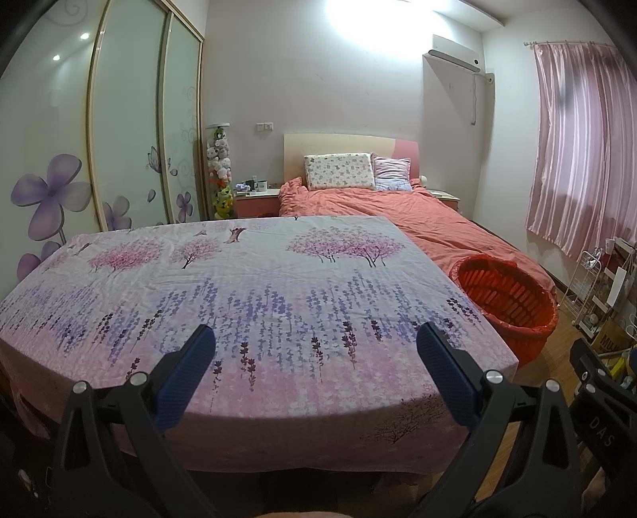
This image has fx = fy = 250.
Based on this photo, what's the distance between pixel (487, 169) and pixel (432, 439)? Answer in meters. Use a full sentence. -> The actual distance between pixel (487, 169) and pixel (432, 439) is close to 3.290 m.
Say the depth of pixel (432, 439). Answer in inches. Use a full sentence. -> In camera coordinates, pixel (432, 439) has a depth of 8.8 in.
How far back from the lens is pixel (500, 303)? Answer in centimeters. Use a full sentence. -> From the viewpoint of this photo, pixel (500, 303) is 48.7 cm away.
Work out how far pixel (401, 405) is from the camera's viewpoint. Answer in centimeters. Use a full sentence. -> The distance between the lens and pixel (401, 405) is 19.7 cm.
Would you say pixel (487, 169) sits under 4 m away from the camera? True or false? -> true
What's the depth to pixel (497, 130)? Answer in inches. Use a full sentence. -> The z-distance from the camera to pixel (497, 130) is 82.0 in.
